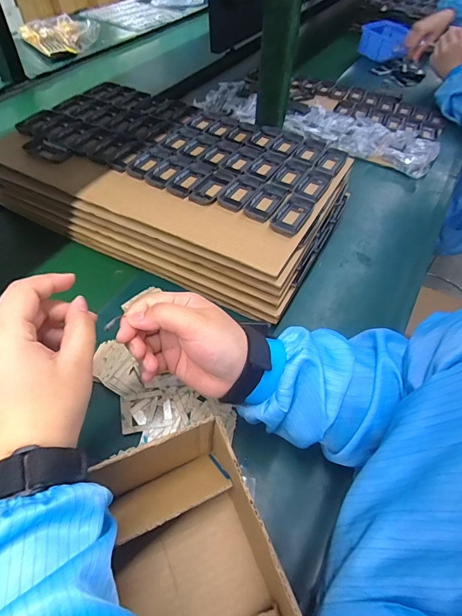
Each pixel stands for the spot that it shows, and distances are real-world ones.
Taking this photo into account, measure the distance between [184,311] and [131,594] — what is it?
238 millimetres

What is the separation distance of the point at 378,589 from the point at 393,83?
111.6 cm

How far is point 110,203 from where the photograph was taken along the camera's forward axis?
0.509m

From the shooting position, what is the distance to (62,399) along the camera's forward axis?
0.767ft

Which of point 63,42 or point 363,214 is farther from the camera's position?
point 63,42

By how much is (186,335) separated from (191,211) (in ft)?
0.842

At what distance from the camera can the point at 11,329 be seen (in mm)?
226

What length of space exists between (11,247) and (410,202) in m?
0.724

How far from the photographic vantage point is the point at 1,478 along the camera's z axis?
0.682ft

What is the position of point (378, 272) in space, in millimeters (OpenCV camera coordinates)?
(223, -54, 559)

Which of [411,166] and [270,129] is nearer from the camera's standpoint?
[270,129]

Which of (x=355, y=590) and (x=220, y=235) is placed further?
(x=220, y=235)

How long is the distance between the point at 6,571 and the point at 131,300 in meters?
0.344

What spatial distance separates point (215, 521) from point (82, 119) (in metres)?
0.651

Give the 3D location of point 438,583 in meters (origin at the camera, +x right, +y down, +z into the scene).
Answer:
(0.117, 0.155, 0.208)

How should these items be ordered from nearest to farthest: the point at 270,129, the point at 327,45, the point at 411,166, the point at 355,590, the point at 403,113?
the point at 355,590
the point at 270,129
the point at 411,166
the point at 403,113
the point at 327,45

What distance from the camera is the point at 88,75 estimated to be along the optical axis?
1.104m

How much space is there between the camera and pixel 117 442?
388 millimetres

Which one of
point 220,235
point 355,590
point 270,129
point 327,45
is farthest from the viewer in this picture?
point 327,45

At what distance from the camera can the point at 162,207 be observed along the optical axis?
0.505 m

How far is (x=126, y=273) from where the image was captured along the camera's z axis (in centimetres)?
54.1

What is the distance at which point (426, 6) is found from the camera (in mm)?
1172

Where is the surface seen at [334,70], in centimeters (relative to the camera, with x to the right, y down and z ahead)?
(32.0, -73.8, 114.9)
